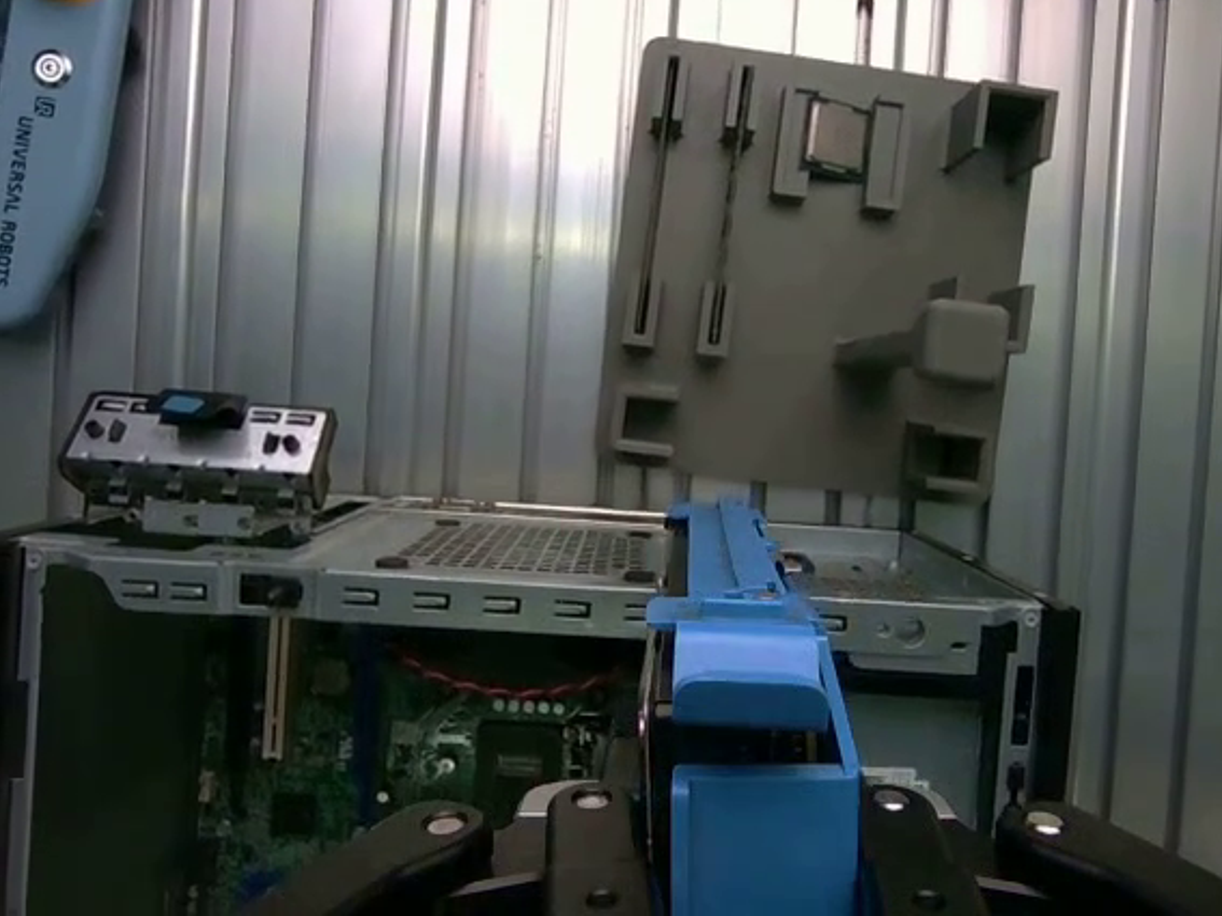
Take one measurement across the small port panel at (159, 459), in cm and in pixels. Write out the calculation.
Real size ≈ 9.1 cm
Opposite edges: (64, 450), (327, 476)
Size in the image = √((327 - 64)² + (476 - 450)²) = 264 px
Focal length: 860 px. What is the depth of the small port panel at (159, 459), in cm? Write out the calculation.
Depth = focal length · real size / size in the image = 860 · 9.1 / 264 = 29.6 cm
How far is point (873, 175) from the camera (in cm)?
42.6
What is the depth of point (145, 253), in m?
0.426
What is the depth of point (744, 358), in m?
0.432
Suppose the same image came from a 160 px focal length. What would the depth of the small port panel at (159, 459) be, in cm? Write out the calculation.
Depth = focal length · real size / size in the image = 160 · 9.1 / 264 = 5.5 cm
